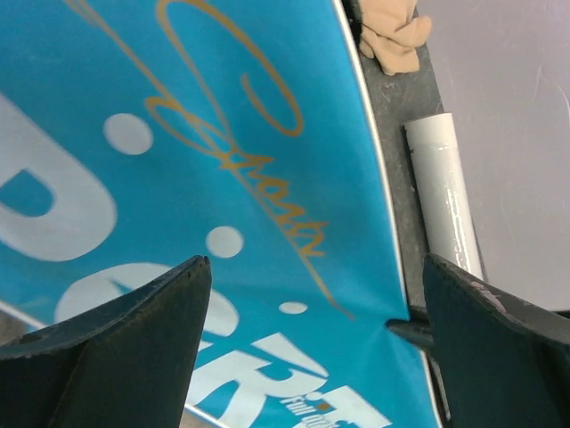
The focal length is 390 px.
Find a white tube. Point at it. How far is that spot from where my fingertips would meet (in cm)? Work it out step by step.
Where the fingertips would meet: pixel (315, 263), depth ≈ 14.9 cm
White tube: pixel (431, 133), depth ≈ 50.8 cm
Ahead = object depth − fingertip depth = 50.8 − 14.9 = 35.9 cm
Right of the fingertips ≈ 14.8 cm
Down from the fingertips ≈ -12.7 cm
Distance = √(ahead² + right² + down²) = √(35.9² + 14.8² + (-12.7)²) = 40.9 cm
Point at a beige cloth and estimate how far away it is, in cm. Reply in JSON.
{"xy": [394, 31], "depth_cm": 49.6}
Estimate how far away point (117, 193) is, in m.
0.182
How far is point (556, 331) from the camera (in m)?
0.076
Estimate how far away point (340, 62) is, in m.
0.150
